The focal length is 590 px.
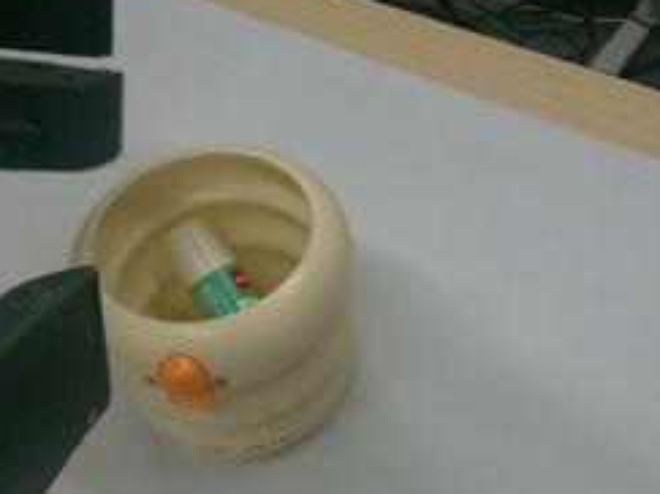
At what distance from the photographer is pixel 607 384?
0.879ft

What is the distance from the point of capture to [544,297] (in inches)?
11.72

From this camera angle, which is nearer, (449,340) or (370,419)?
(370,419)

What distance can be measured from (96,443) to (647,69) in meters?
1.57

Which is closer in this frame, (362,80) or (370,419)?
(370,419)

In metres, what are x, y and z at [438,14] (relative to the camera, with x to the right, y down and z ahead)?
(0.294, -0.629, 1.594)

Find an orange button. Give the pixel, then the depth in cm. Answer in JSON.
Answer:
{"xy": [183, 378], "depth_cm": 18.1}

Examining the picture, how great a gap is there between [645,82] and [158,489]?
151.3 cm

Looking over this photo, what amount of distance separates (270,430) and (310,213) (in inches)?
3.48

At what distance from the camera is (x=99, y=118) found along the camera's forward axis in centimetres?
13.5

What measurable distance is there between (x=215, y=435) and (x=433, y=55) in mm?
346

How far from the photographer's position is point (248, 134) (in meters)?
0.39

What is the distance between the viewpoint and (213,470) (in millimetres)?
254

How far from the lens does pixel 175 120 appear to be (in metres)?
0.40

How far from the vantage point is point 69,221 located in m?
0.35

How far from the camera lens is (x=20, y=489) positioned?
6.9cm

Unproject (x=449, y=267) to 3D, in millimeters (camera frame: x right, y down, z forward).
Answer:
(63, 11, 312)

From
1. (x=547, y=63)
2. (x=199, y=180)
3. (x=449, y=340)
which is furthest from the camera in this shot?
(x=547, y=63)
